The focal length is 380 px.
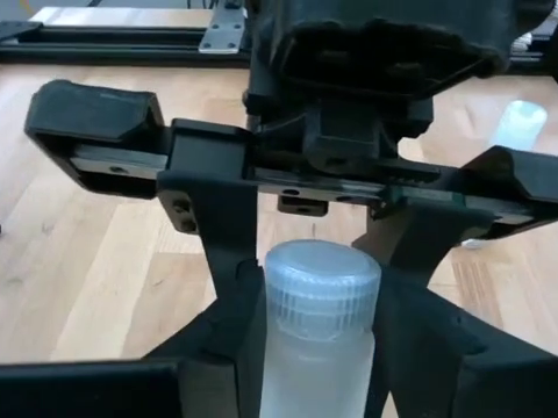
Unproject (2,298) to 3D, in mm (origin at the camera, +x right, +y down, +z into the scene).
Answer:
(-206, 67, 280)

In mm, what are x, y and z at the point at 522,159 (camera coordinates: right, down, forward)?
(77, -16, 117)

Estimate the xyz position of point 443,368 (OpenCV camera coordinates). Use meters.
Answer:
(0.028, 0.028, 0.064)

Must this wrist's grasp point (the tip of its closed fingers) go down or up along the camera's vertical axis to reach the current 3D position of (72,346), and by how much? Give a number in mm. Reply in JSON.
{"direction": "down", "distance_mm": 74}

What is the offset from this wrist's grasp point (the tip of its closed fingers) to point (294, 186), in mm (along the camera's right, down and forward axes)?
(-6, -27, 12)

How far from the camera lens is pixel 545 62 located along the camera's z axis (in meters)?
0.464

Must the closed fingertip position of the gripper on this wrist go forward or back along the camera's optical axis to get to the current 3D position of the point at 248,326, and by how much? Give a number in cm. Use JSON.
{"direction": "back", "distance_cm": 3.8}

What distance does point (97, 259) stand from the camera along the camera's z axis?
30.2cm

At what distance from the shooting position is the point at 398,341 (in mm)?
82

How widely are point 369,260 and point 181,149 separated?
62 mm

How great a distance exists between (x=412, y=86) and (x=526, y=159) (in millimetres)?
49

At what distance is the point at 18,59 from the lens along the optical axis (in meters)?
0.504

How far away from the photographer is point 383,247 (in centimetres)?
13.4

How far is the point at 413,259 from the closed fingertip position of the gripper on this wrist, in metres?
0.038

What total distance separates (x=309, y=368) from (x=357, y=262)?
0.104 ft

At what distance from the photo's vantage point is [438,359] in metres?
0.065

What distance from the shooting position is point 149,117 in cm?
10.4

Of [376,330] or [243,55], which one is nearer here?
[376,330]

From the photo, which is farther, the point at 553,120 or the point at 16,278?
the point at 553,120

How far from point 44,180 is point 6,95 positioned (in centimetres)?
18.3

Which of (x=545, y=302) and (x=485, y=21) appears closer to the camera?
(x=485, y=21)

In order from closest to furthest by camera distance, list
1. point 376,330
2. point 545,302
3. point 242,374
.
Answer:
point 242,374
point 376,330
point 545,302

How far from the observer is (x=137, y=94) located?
105 mm

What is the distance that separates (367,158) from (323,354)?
0.184 feet

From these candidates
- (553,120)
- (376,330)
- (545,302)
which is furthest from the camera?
(553,120)

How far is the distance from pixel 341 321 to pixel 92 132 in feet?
0.266

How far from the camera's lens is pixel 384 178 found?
12.4 cm
